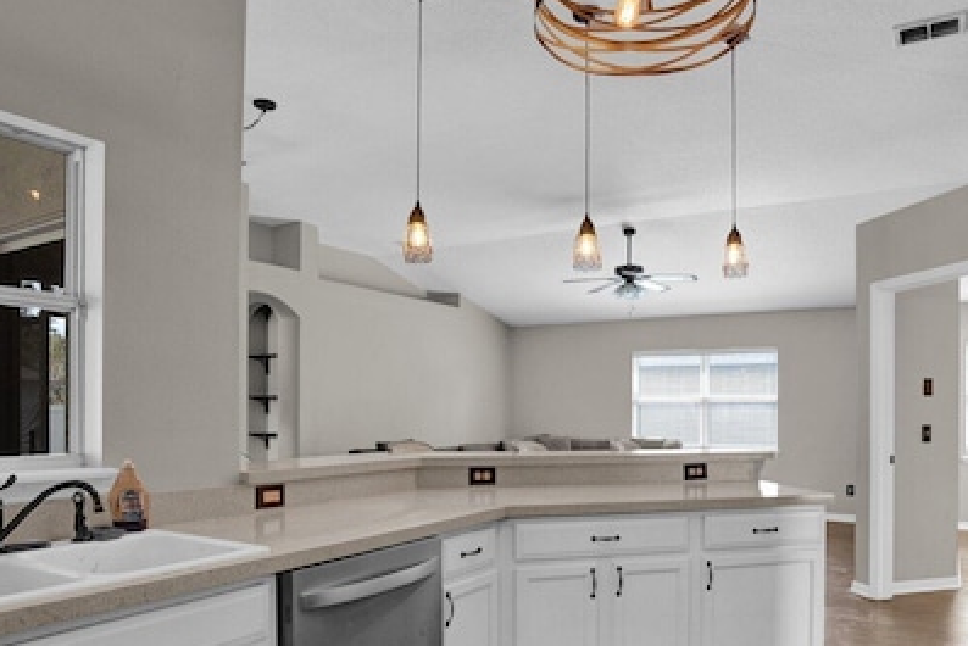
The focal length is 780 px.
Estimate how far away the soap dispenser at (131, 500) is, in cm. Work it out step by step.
Endpoints: (128, 460), (128, 531)
True size ~ 19.6 cm
Size in pixels = 531 - 460 = 71 px
Distance from the camera = focal length * true size / size in pixels = 780 * 19.6 / 71 = 215.3 cm
